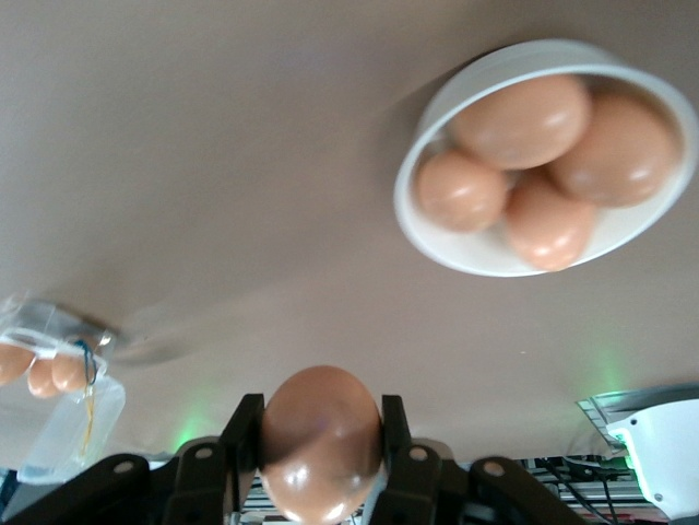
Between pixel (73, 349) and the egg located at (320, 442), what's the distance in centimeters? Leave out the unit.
38

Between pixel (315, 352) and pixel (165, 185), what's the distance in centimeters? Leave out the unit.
24

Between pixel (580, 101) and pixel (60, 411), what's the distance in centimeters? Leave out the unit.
56

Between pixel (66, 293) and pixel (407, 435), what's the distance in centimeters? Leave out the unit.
38

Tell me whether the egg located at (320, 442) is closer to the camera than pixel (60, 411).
yes

